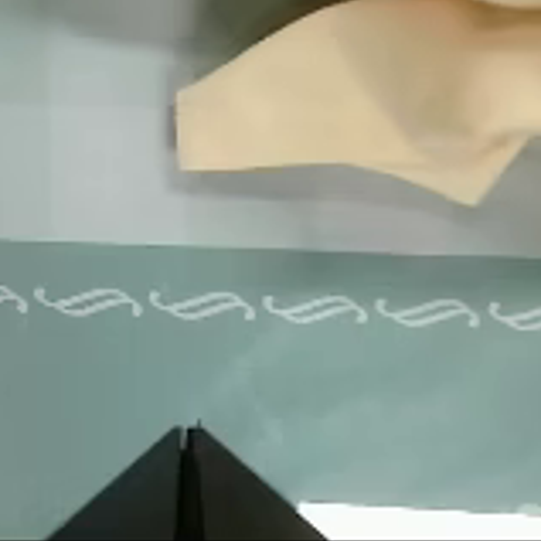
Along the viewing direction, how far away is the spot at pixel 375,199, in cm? 24.8
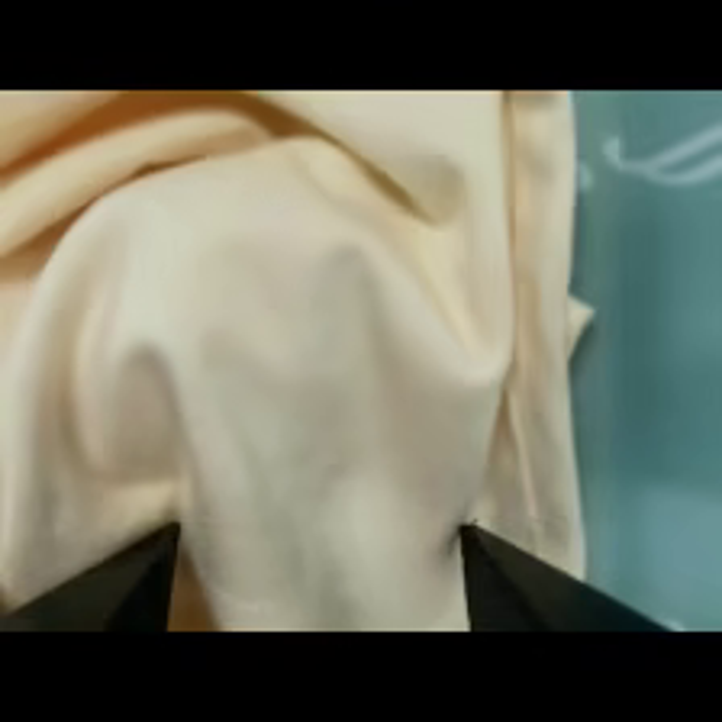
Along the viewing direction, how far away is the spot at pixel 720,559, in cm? 15.3
